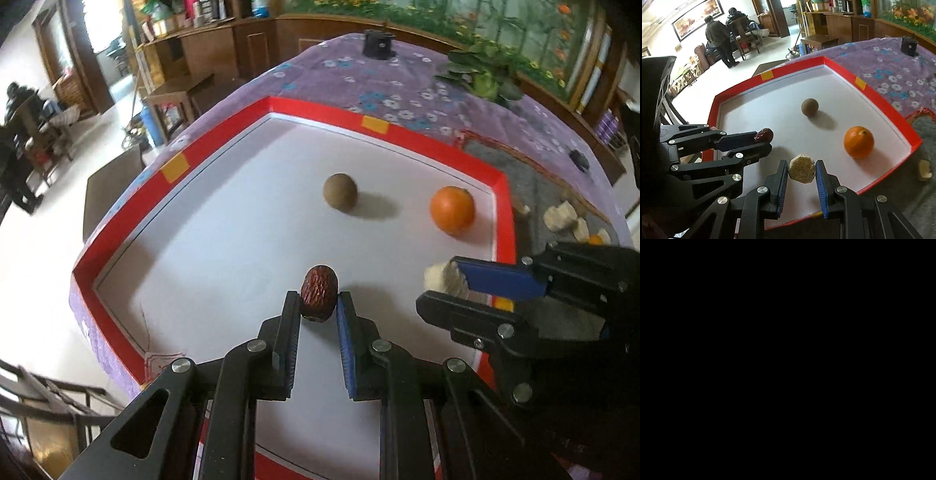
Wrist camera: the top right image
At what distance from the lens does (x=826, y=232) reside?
0.094 meters

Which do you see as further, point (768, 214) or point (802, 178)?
point (802, 178)

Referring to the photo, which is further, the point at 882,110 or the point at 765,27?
the point at 765,27

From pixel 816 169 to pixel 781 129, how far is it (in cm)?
9.2

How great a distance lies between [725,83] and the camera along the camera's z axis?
2.175 m

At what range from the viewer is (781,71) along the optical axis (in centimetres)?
27.6

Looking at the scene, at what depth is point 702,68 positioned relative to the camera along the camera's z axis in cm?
332.7

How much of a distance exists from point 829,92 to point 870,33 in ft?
4.600

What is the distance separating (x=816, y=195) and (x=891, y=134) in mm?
126

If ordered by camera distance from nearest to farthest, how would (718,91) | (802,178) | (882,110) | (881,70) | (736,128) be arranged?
1. (802,178)
2. (882,110)
3. (736,128)
4. (881,70)
5. (718,91)

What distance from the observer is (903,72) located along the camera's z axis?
8.75 inches

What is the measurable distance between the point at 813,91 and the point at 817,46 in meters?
1.217

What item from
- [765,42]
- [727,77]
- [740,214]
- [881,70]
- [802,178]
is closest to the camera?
[740,214]

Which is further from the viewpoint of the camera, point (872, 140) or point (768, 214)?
point (872, 140)

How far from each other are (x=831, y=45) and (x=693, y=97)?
2.853 m

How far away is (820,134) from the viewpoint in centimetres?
16.6

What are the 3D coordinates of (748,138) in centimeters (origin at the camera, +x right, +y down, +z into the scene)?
(-4.8, 2.2, 15.4)

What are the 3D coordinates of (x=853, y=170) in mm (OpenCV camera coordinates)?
(71, 54, 126)

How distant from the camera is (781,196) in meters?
0.075

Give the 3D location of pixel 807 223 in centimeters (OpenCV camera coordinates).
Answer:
(1.7, 10.6, 10.5)

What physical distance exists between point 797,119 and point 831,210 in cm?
14.4

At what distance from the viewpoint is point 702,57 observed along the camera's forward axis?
10.409ft

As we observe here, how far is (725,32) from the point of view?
2019 mm
